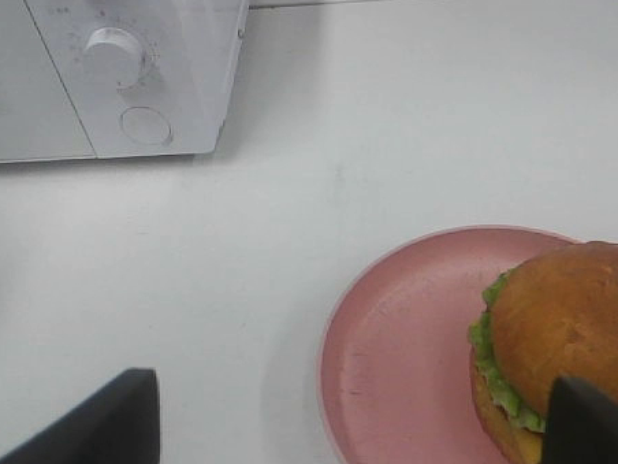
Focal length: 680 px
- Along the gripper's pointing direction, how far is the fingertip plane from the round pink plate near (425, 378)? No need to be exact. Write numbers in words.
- twenty-two centimetres
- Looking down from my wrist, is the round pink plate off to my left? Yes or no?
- no
